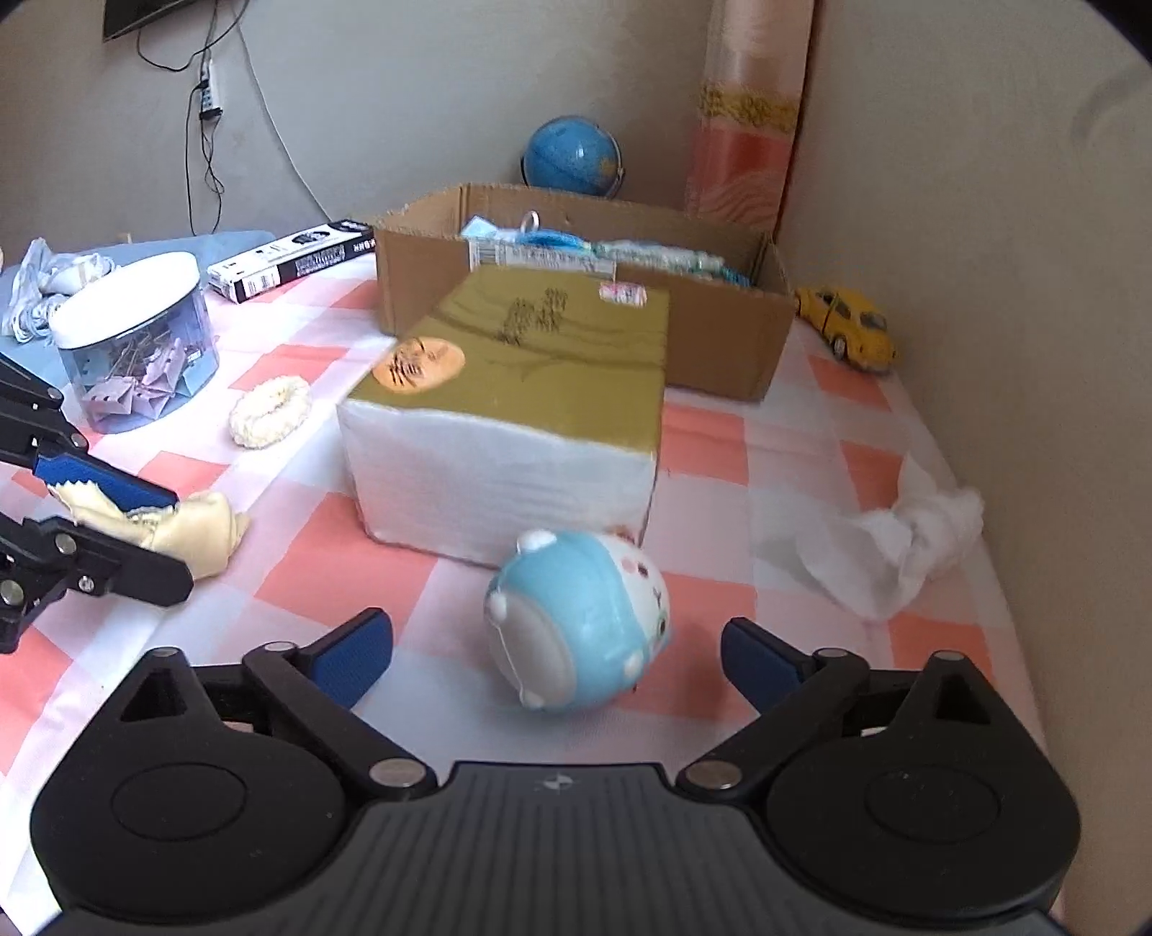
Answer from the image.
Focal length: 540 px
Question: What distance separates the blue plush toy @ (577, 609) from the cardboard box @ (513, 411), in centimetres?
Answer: Roughly 5.9 centimetres.

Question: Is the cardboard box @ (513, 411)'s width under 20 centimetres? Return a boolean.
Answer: True

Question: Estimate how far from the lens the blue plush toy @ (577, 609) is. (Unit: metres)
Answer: I'd say 0.120 metres.

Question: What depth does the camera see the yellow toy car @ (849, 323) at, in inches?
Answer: The depth is 13.1 inches.

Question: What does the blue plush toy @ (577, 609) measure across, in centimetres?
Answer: I'd put it at 4.5 centimetres.

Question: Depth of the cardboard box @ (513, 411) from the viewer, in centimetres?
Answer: Somewhere near 14.8 centimetres.

